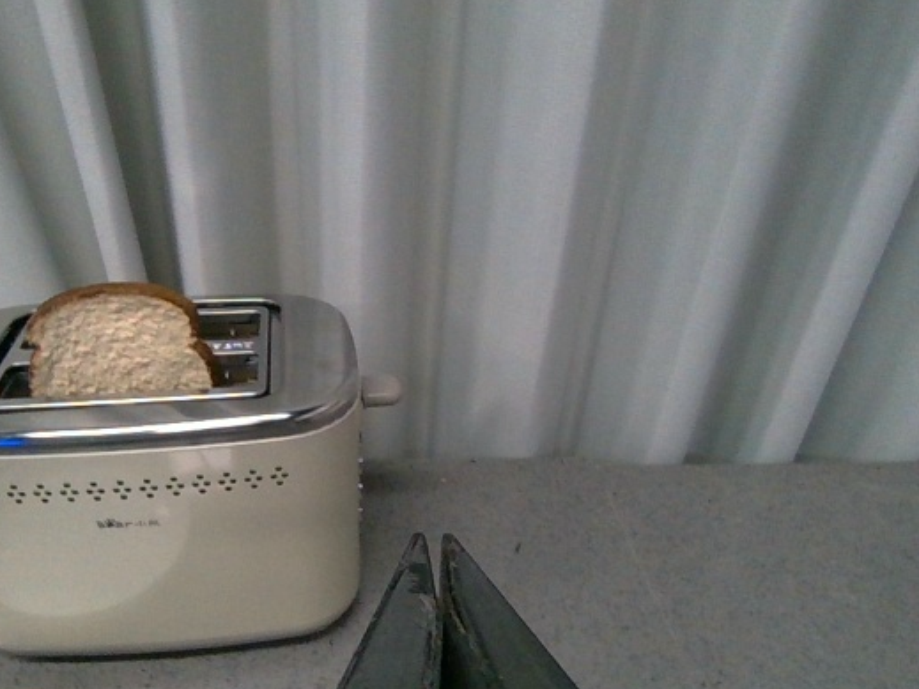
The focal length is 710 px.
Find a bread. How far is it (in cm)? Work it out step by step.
Location: (105, 337)
Edges: (27, 342), (197, 338)
Size in the image = √((197 - 27)² + (342 - 338)²) = 170 px
True size ≈ 9.1 cm
Distance = focal length × true size / size in the image = 710 × 9.1 / 170 = 38.0 cm
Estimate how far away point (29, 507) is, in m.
0.363
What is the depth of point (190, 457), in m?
0.355
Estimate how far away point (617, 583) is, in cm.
49.9
